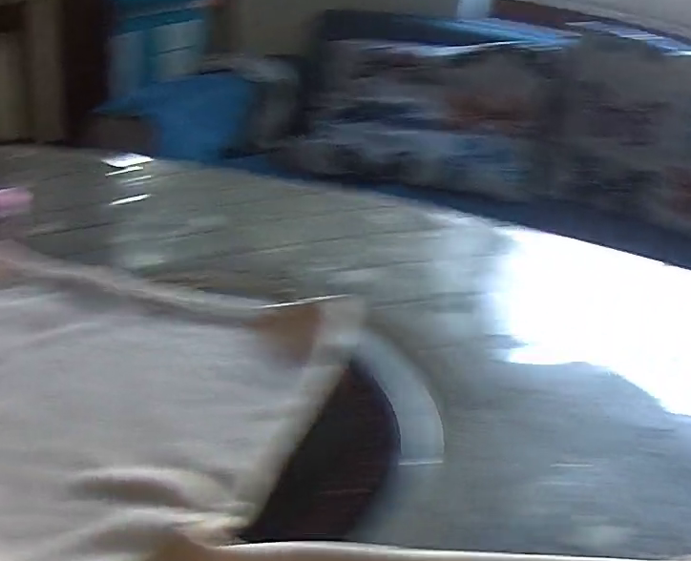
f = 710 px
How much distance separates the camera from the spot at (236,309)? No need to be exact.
0.4 meters
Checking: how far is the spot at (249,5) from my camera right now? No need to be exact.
2.2 meters
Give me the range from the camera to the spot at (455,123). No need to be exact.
1.7 meters
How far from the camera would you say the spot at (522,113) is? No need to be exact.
1.7 meters
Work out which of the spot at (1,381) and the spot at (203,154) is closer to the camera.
the spot at (1,381)
